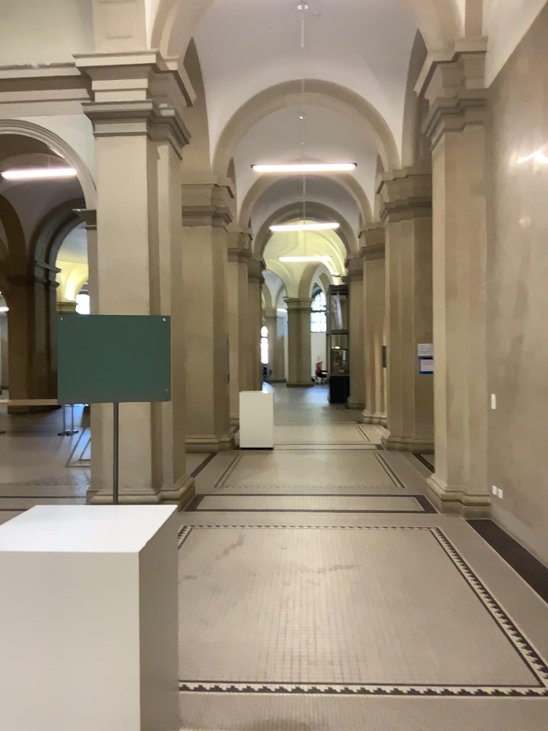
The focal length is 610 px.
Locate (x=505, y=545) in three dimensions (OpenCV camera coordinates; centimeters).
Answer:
(188, 152, 492)

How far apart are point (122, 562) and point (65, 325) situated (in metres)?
1.21

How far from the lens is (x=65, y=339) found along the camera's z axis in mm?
2752

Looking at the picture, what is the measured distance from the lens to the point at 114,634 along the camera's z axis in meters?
1.96

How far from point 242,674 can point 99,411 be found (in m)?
1.52

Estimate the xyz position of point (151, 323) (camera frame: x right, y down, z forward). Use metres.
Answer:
(-0.57, -0.16, 2.87)

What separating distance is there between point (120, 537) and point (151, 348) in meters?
1.00

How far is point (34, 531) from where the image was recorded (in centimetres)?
212

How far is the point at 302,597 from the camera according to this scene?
402 cm

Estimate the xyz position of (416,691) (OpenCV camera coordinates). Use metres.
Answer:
(0.68, 1.57, 2.87)

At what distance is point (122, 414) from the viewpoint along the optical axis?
282cm

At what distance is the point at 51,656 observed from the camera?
1968 millimetres

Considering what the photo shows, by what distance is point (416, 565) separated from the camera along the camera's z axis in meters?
4.55

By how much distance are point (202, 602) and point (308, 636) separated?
2.63 ft

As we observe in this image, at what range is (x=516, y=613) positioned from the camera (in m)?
3.71

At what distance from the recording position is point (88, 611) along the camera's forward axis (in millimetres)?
1959
